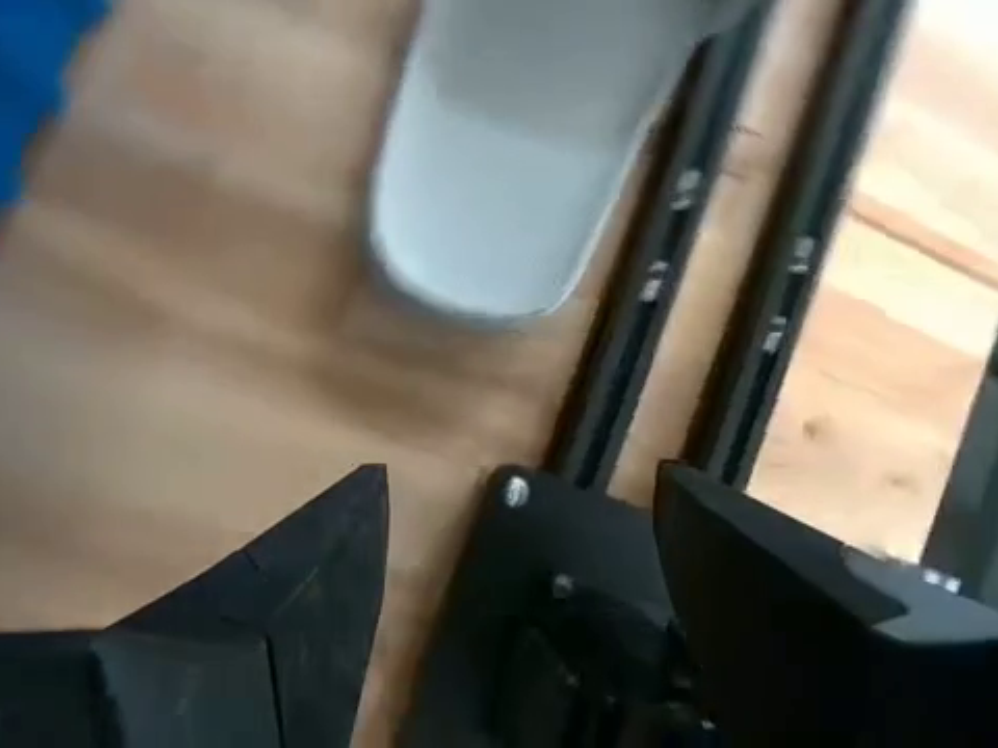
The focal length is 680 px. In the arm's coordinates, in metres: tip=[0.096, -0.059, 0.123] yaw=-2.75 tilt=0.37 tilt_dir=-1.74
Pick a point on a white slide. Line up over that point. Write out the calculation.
White slide: pixel (516, 167)
Going straight down, the gripper lands at: (418, 404)
Error right in the picture ≈ 0.031 m
Error up in the picture ≈ 0.082 m
Picture right, in the arm's axes = (cos(yaw), sin(yaw)) = (cos(-2.75), sin(-2.75)) = (-0.924, -0.382)
Picture up, in the arm's axes = (-sin(yaw), cos(yaw)) = (0.382, -0.924)
Move = error right × picture right + error up × picture up = 0.031 × (-0.924, -0.382) + 0.082 × (0.382, -0.924) = (0.003, -0.088) m
New position = tip + move = (0.096, -0.059) + (0.003, -0.088) = (0.099, -0.147) m
Length of the move = √(0.003² + (-0.088)²) = 0.088 m
Lined up before the move (within 0.02 m)? 0.088 ≥ 0.02, so no
